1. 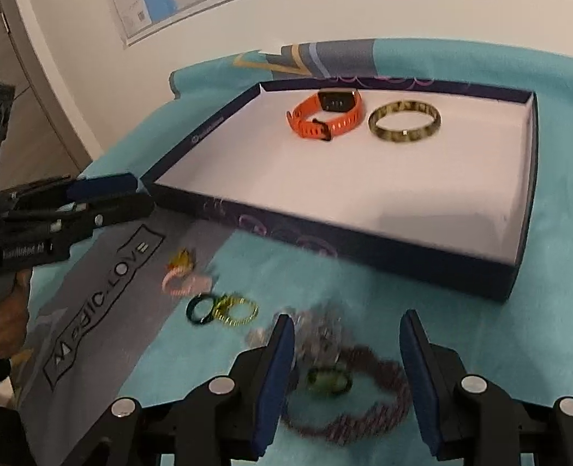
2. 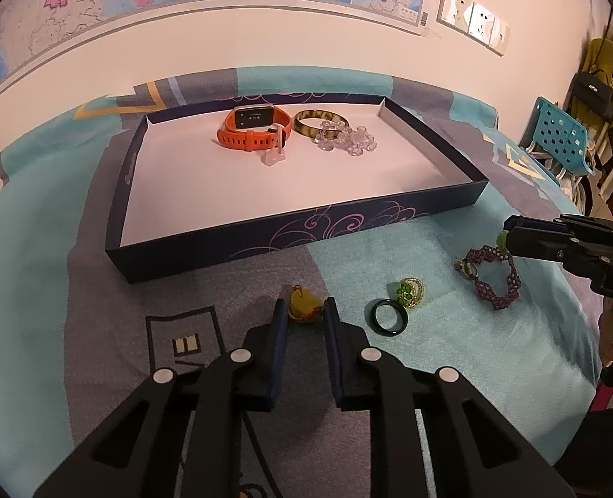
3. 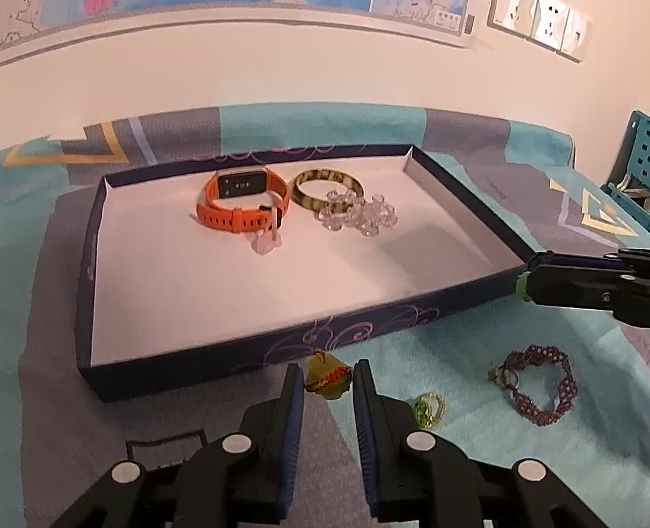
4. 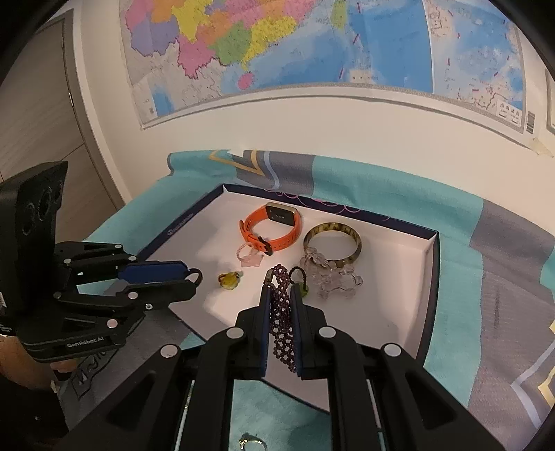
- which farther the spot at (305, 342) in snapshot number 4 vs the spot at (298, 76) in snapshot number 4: spot at (298, 76) in snapshot number 4
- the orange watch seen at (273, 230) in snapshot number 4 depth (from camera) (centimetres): 25.5
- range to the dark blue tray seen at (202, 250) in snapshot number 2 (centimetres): 12.7
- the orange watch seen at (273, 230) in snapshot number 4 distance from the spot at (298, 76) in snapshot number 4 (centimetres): 22.1
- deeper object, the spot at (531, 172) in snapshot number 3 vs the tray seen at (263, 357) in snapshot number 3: spot at (531, 172) in snapshot number 3
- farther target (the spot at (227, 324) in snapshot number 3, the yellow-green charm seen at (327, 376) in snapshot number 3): spot at (227, 324) in snapshot number 3
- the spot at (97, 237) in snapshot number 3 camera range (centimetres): 21.4
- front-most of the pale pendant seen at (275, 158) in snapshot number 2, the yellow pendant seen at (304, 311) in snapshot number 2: yellow pendant
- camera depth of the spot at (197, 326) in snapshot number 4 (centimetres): 17.7
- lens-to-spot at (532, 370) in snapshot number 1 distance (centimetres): 10.6
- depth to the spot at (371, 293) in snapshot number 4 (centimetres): 17.4
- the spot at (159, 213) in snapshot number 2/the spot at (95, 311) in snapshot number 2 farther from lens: spot at (159, 213) in snapshot number 2
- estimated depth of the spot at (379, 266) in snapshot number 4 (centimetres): 19.2
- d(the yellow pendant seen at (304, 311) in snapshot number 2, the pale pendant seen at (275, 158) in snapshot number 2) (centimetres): 13.7
